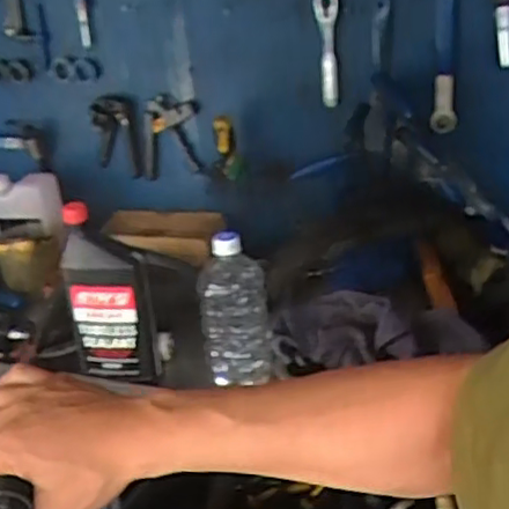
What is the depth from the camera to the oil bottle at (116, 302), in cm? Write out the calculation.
Edges: (84, 204), (117, 379)
Real span parallel to the image plane ≈ 24.1 cm
Span in pixels = √((117 - 84)² + (379 - 204)²) = 178 px
Focal length ≈ 730 px
Depth = focal length · real span / span in pixels = 730 · 24.1 / 178 = 98.8 cm
